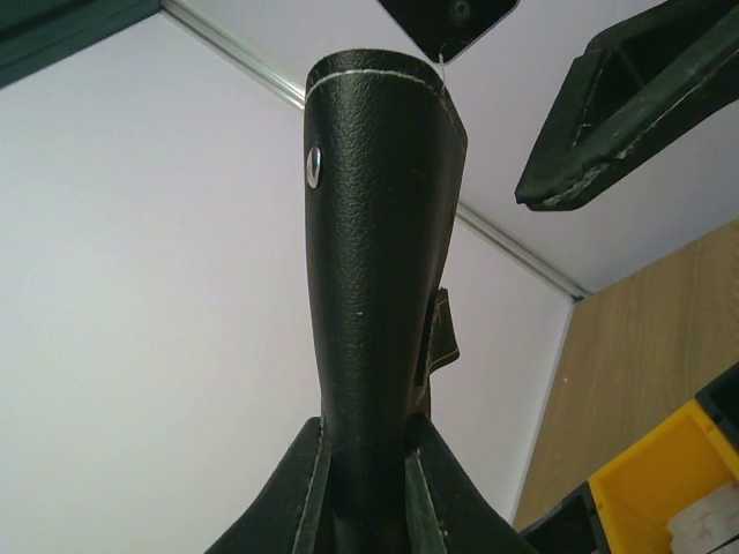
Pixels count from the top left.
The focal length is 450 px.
how far away is the metal snap stud @ (314, 165) from the camera in this shot
Measure in inches. No need to be exact.
3 in
how far away is the spot at (536, 342) from the camera in this shot
Measure in inches. No need to be exact.
31 in
how far away is the spot at (266, 314) from the camera in this shot
Measure in inches. No need to be exact.
25 in
how far away is the spot at (49, 162) from the camera in this shot
Measure in inches. No need to be exact.
24 in
